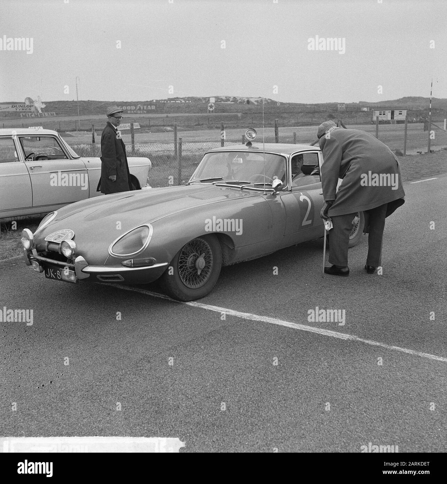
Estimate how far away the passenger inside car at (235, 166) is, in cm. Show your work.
Endpoints: (236, 151), (235, 180)
Real size ≈ 32.6 cm
Size in the image = √((236 − 235)² + (180 − 151)²) = 29 px
Focal length ≈ 530 px
Depth = focal length × real size / size in the image = 530 × 32.6 / 29 = 595.8 cm
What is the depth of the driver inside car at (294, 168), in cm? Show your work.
Endpoints: (292, 157), (292, 180)
Real size ≈ 27.4 cm
Size in the image = 180 − 157 = 23 px
Depth = focal length × real size / size in the image = 530 × 27.4 / 23 = 631.4 cm
